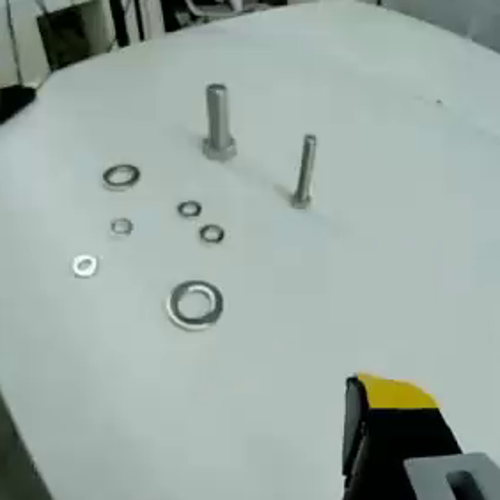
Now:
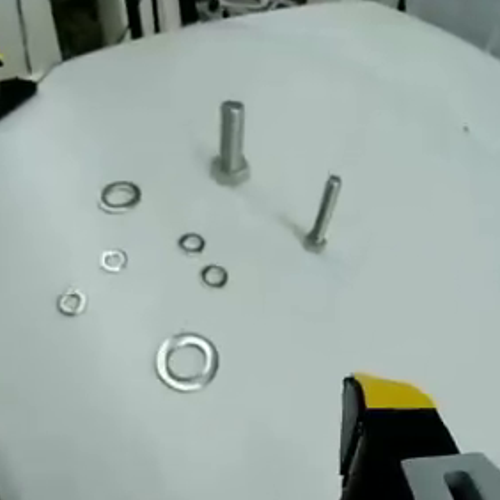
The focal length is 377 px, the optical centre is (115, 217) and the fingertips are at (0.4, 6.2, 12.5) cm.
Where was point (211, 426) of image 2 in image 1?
[215, 381]
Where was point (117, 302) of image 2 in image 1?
[126, 263]
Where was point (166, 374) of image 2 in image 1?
[176, 316]
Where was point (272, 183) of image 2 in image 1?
[258, 154]
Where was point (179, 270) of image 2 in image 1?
[180, 232]
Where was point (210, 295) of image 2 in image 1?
[209, 250]
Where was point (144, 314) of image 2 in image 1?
[150, 272]
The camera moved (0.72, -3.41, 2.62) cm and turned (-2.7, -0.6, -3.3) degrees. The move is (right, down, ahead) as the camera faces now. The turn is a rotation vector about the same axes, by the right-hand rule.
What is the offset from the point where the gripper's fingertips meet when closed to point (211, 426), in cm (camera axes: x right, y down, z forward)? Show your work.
In image 1: (215, 381)
Lens distortion: too large to triangulate
Depth by eye ~ 17.0 cm
Right of the camera ~ 5.0 cm
Down from the camera ~ 10.9 cm
Offset = (right, down, depth) - fingertips = (5.0, 10.9, 17.0) - (0.4, 6.2, 12.5) = (4.6, 4.7, 4.5) cm
Between the fingers? no
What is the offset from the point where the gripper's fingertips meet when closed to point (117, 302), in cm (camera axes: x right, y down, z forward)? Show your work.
In image 1: (126, 263)
Lens distortion: small
Corrected for the turn = (126, 263) rotated by (2.7, 0.6, 3.3) degrees = (128, 246)
Disparity in y = 246 - 302 = -56 px
Pixels from centre = 246 - 217 = 29 px
Depth = (focal length * move down - pixels from centre * move ahead) / disparity = (377 * (-3.41) - 29 * 2.62) / (-56) = (-1285.57 - 75.98) / (-56) = -1361.55 / (-56) = 24.3 cm
Right of the camera = (x - centre x) * depth / focal length = (117 - 115) * 24.3 / 377 = 0.1 cm
Down from the camera = (y - centre y) * depth / focal length = (302 - 217) * 24.3 / 377 = 5.5 cm
Offset = (right, down, depth) - fingertips = (0.1, 5.5, 24.3) - (0.4, 6.2, 12.5) = (-0.3, -0.7, 11.8) cm
Between the fingers? no
